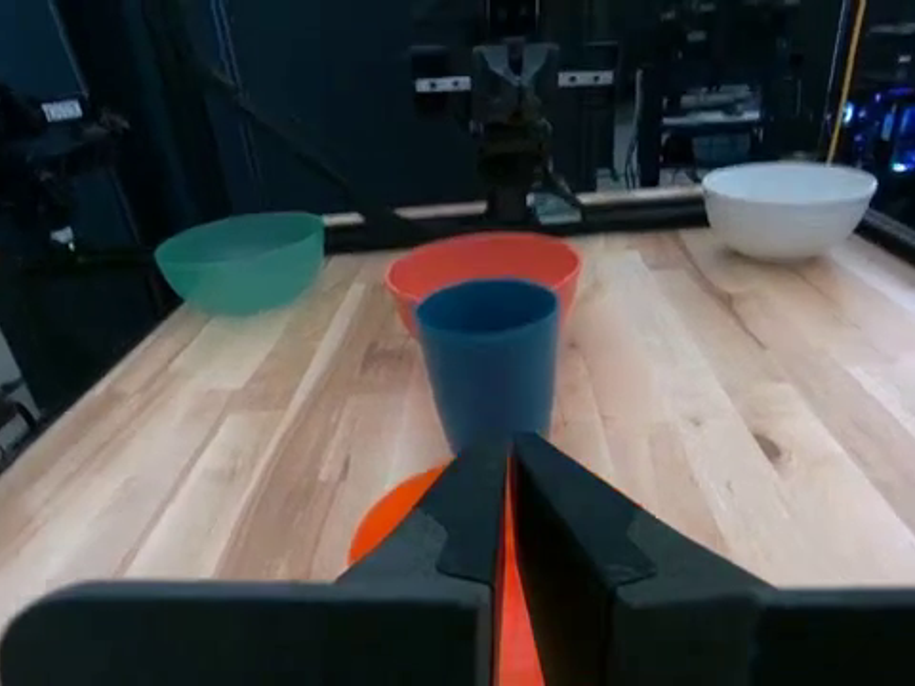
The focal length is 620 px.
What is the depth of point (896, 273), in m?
0.558
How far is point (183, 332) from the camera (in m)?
0.603
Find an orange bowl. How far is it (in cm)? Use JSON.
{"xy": [525, 256], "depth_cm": 52.9}
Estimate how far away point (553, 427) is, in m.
0.402
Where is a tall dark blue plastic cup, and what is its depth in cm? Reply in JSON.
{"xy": [473, 359], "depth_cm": 30.7}
